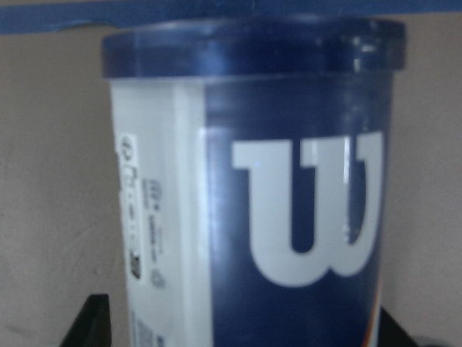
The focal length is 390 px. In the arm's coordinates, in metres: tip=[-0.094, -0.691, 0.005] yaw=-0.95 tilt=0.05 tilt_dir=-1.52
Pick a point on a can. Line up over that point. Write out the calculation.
Can: at (251, 122)
Going straight down, the gripper lands at: (224, 296)
Gap right in the image ≈ -0.003 m
Gap up in the image ≈ 0.076 m
Image right, in the arm's axes = (cos(yaw), sin(yaw)) = (cos(-0.95), sin(-0.95)) = (0.582, -0.813)
Image up, in the arm's axes = (-sin(yaw), cos(yaw)) = (0.813, 0.582)
Move = gap right × image right + gap up × image up = -0.003 × (0.582, -0.813) + 0.076 × (0.813, 0.582) = (0.060, 0.047) m
New position = tip + move = (-0.094, -0.691) + (0.060, 0.047) = (-0.034, -0.644) m
Length of the move = √(0.060² + 0.047²) = 0.076 m
Lined up before the move (within 0.02 m)? 0.076 ≥ 0.02, so no
